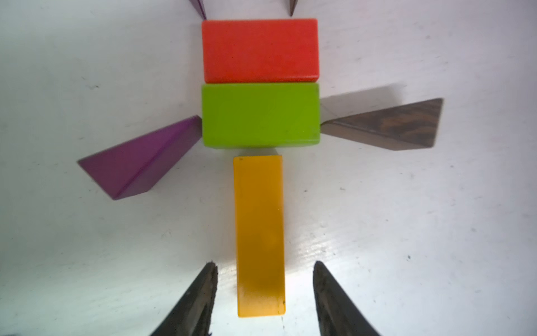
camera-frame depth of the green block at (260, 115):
0.10 m
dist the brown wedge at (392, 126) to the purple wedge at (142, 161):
0.13 m
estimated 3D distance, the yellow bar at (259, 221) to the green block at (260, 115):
0.05 m
